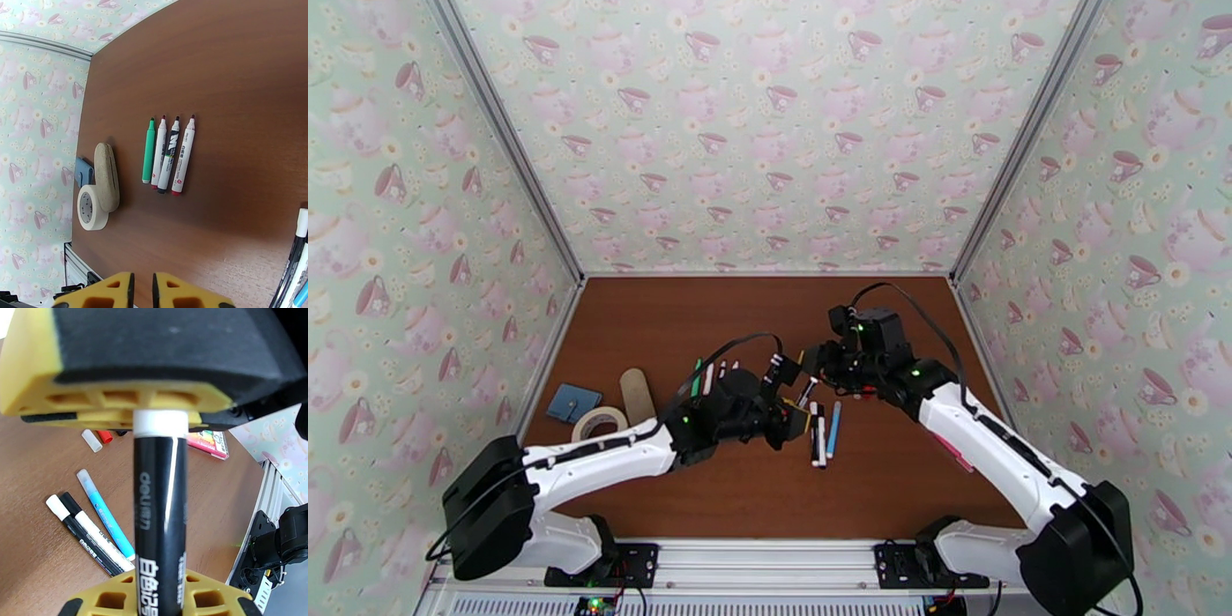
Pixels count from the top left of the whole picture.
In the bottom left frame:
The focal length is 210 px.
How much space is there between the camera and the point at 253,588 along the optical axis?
298mm

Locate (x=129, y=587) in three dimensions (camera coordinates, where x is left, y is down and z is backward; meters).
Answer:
(0.010, 0.047, -0.070)

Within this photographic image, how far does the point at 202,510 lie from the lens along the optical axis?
0.349 meters

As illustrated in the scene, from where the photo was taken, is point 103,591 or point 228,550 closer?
point 103,591

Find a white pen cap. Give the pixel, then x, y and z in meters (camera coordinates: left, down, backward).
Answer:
(160,422), at (-0.001, -0.009, -0.048)

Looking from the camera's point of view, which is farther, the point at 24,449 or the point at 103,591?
the point at 24,449

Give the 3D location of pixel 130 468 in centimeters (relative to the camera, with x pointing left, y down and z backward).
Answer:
(3.6, 1.0, -32.7)

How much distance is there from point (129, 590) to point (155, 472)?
0.163 feet

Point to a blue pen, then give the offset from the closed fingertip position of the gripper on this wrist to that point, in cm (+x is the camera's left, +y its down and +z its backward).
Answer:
[106, 518], offset (6.6, 1.9, -16.9)

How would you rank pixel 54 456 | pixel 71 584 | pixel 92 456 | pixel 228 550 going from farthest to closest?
1. pixel 228 550
2. pixel 92 456
3. pixel 54 456
4. pixel 71 584

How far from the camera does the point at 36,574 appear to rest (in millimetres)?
189

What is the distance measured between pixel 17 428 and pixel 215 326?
32.5cm

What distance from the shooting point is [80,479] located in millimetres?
273

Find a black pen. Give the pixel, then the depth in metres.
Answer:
(160, 510), 0.049 metres

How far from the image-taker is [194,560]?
0.291 meters

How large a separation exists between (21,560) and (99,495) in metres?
0.134

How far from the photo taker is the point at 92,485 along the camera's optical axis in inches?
10.68

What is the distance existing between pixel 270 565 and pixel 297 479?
1.142 ft

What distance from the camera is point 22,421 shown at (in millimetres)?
277

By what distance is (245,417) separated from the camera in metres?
0.068
